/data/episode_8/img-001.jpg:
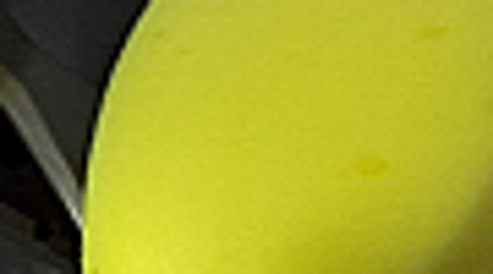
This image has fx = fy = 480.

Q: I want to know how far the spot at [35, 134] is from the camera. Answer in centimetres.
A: 18.6cm
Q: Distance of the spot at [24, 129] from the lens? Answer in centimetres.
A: 18.5cm
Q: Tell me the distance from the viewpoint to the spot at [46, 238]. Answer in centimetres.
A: 18.0cm
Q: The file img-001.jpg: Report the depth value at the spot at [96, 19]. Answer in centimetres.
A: 32.8cm
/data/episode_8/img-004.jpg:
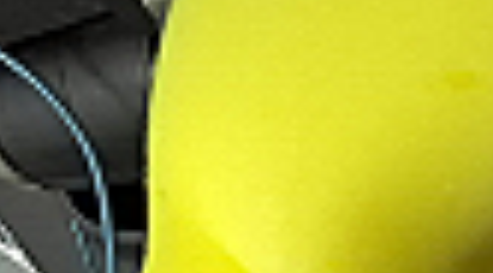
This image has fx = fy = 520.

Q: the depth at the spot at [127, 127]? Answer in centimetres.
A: 24.9cm
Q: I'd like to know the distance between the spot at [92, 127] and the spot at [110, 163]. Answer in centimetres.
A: 2.2cm
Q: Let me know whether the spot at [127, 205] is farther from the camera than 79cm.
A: No
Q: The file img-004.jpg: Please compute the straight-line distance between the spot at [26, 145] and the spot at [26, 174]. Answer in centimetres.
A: 2.4cm
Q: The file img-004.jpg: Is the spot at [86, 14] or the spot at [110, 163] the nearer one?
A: The spot at [86, 14]
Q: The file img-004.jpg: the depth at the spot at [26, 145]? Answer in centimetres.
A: 28.4cm
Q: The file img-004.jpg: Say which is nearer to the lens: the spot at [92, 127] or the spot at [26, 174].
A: The spot at [92, 127]
